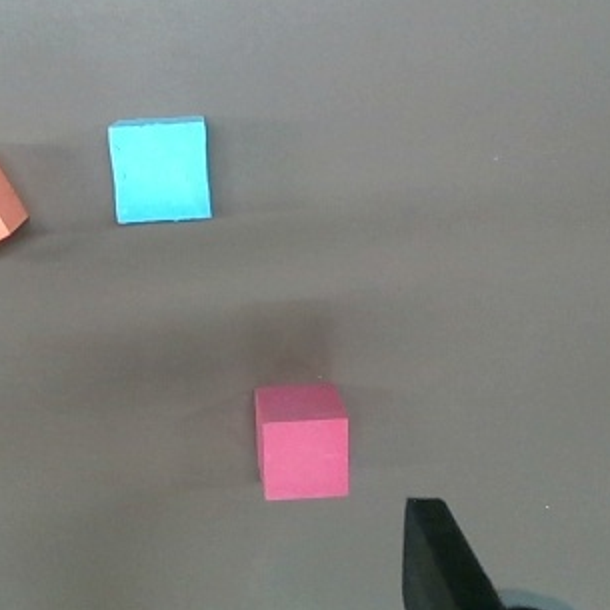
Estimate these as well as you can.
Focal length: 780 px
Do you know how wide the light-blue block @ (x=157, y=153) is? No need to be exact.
~58mm

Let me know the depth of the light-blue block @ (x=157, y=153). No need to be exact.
~476mm

